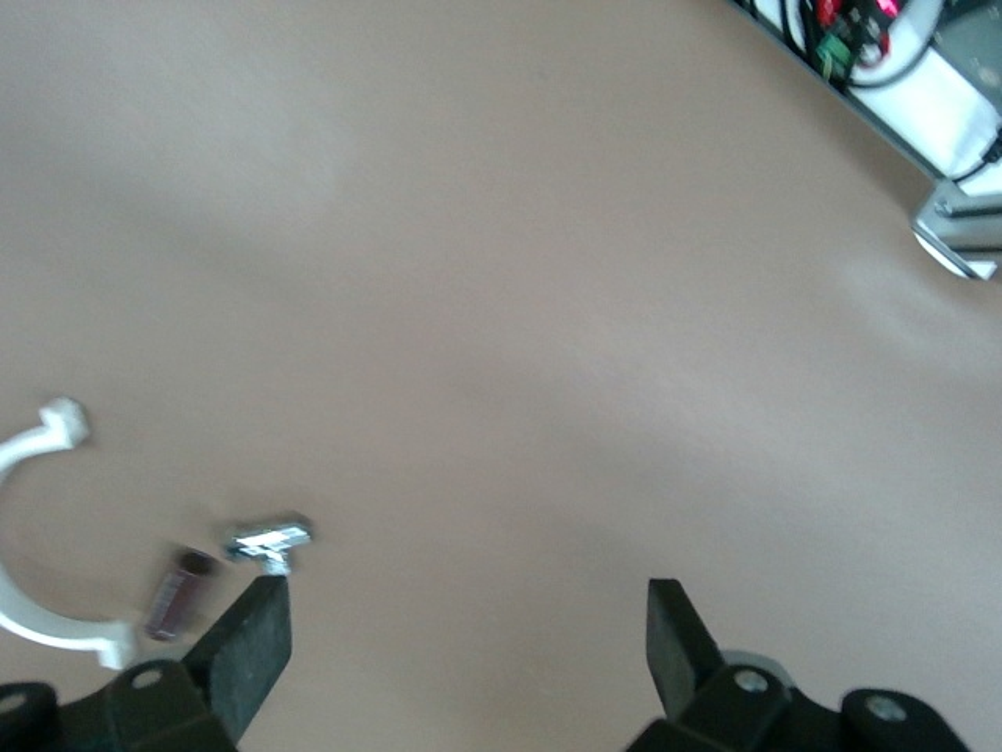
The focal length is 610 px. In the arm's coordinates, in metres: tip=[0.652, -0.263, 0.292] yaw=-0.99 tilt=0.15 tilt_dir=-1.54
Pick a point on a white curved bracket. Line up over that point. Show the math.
White curved bracket: at (60, 431)
Spot straight below the gripper: (440, 401)
Error right in the image ≈ -0.262 m
Error up in the image ≈ -0.007 m
Image right, in the arm's axes = (cos(yaw), sin(yaw)) = (cos(-0.99), sin(-0.99)) = (0.549, -0.836)
Image up, in the arm's axes = (-sin(yaw), cos(yaw)) = (0.836, 0.549)
Move = error right × image right + error up × image up = -0.262 × (0.549, -0.836) + (-0.007) × (0.836, 0.549) = (-0.150, 0.215) m
Target = tip + move = (0.652, -0.263) + (-0.150, 0.215) = (0.502, -0.048) m
Length of the move = √((-0.150)² + 0.215²) = 0.262 m
Lined up to begin with (within 0.02 m)? 0.262 ≥ 0.02, so no
